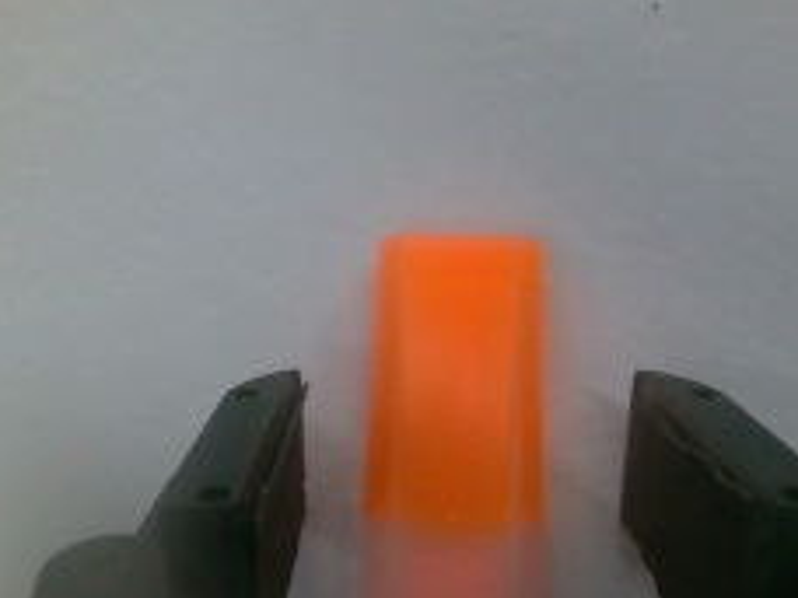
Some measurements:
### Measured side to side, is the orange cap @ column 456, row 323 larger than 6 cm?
Nope

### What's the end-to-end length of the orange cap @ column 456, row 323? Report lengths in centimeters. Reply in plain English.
The maximum extent of the orange cap @ column 456, row 323 is roughly 4.0 cm.

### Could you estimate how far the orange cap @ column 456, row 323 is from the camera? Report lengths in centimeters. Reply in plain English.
The camera sees the orange cap @ column 456, row 323 at a depth of 10.4 cm.

